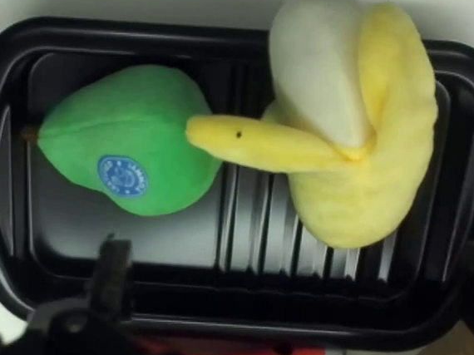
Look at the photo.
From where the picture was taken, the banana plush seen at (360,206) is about 24.1 centimeters away.
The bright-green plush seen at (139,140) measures 7.2 centimeters across.
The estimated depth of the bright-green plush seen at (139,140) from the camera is 24.6 centimeters.
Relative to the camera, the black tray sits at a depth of 32.5 centimeters.
